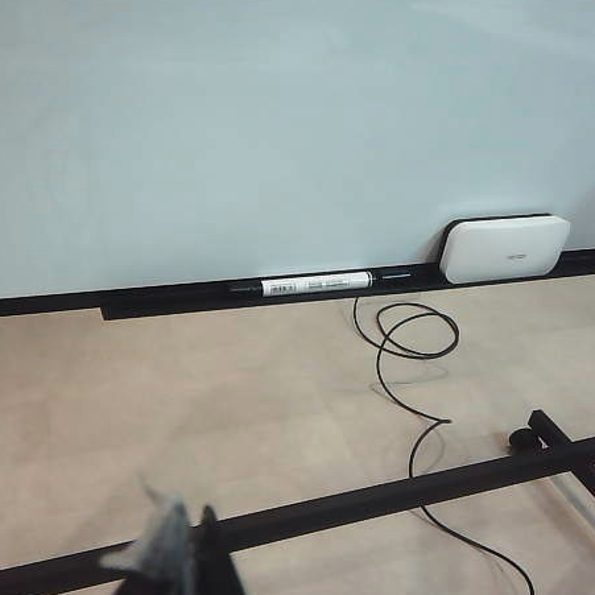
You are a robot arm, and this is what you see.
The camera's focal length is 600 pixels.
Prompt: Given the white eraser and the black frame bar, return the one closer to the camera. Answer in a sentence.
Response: Of the two, the white eraser and the black frame bar, the one nearest the camera is the white eraser.

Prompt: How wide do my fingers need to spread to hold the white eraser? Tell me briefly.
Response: The width of the white eraser is 6.3 cm.

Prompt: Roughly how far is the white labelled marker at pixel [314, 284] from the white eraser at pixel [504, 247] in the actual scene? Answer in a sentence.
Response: The white eraser lies at a distance from the white labelled marker of about 18.5 cm.

